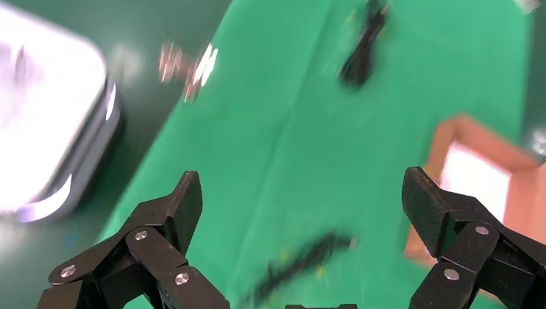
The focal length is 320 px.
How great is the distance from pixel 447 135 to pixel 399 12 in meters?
0.248

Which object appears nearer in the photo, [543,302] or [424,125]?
[543,302]

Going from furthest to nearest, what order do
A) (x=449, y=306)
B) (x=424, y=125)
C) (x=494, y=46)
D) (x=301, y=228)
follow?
(x=494, y=46) → (x=424, y=125) → (x=301, y=228) → (x=449, y=306)

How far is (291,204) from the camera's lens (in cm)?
44.1

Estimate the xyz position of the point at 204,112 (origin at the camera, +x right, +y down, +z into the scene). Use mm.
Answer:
(-93, -56, 440)

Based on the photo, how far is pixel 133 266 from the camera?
96mm

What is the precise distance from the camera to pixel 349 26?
1.821 feet

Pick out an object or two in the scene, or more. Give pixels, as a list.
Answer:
- cord [302, 258]

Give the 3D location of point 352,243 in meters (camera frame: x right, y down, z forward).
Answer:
(0.113, 0.128, 0.452)

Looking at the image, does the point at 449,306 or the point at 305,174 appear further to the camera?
the point at 305,174

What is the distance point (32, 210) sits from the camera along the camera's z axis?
1.172 ft

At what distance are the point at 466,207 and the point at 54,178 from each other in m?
0.411

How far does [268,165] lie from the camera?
0.447m

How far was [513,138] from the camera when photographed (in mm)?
605

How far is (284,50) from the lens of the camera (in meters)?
0.503

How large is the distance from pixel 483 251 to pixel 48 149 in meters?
0.431

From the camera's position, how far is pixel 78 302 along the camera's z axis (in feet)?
0.252

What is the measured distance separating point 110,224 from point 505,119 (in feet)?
2.298
